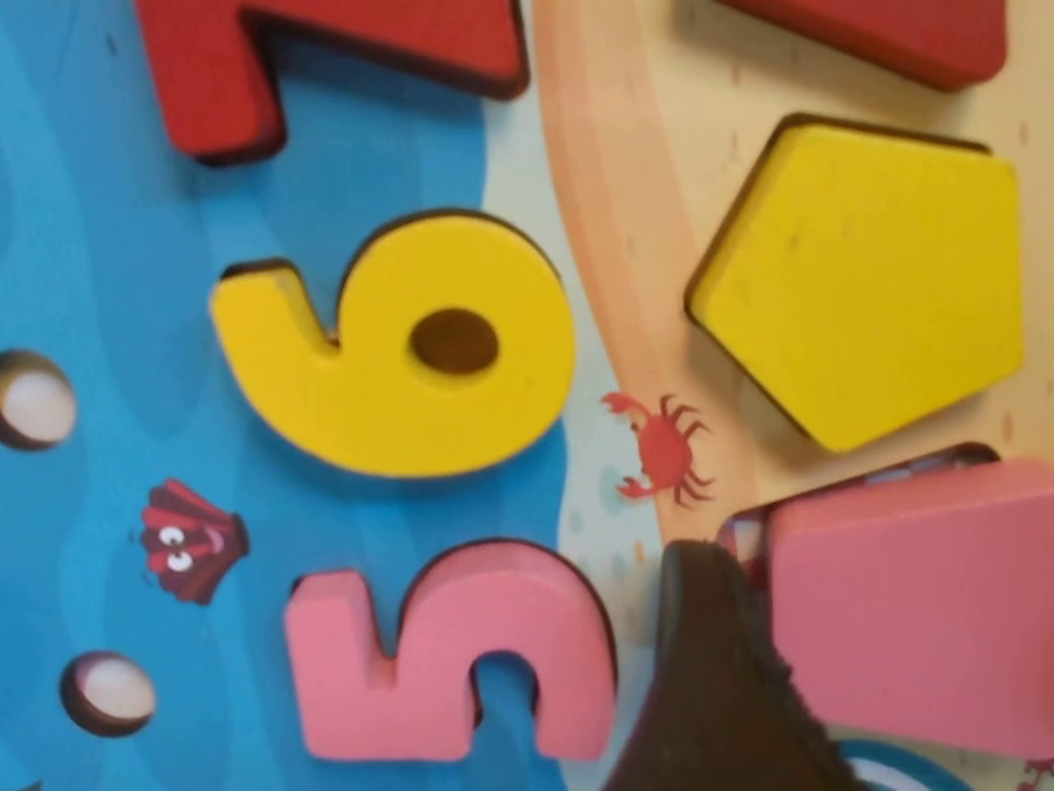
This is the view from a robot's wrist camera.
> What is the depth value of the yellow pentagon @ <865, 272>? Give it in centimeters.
10.7 centimeters
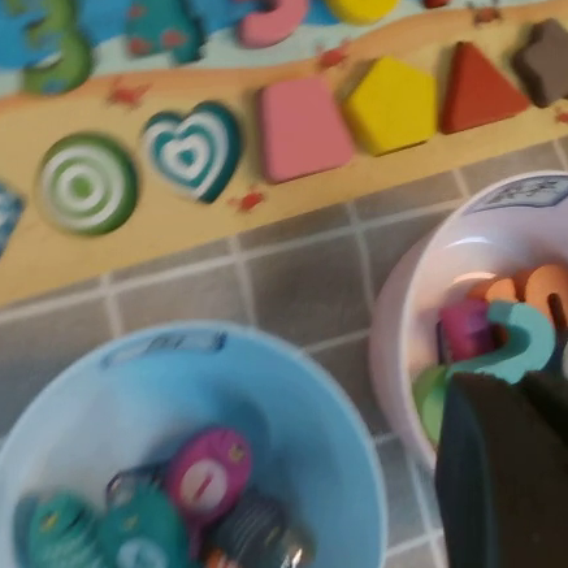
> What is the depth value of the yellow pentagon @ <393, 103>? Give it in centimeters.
28.5 centimeters
